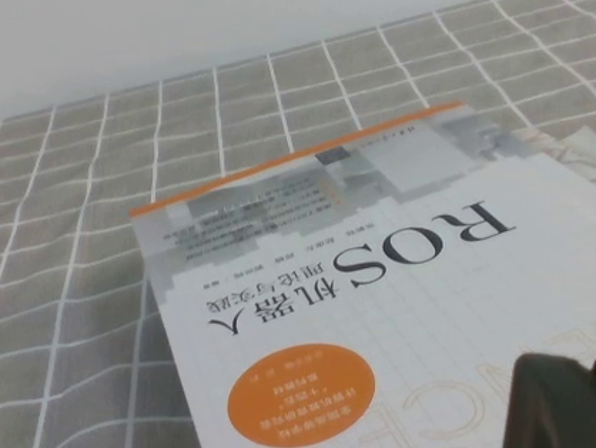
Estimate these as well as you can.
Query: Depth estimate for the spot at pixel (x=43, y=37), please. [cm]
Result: 73
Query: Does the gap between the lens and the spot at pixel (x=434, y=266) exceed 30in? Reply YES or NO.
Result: NO
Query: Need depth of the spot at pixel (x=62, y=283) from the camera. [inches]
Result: 20
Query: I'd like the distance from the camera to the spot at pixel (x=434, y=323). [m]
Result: 0.31
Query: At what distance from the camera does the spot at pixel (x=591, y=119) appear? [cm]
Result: 53
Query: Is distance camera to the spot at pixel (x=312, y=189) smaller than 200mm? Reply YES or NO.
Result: NO
